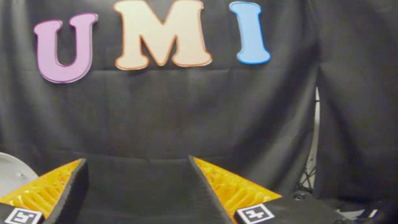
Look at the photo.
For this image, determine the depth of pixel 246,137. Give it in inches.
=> 32.0 inches
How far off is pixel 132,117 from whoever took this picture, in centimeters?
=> 71.5 centimeters
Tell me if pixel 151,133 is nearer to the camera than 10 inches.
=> no
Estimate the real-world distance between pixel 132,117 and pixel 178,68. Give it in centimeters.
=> 25.2 centimeters
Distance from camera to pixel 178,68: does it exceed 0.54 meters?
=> yes
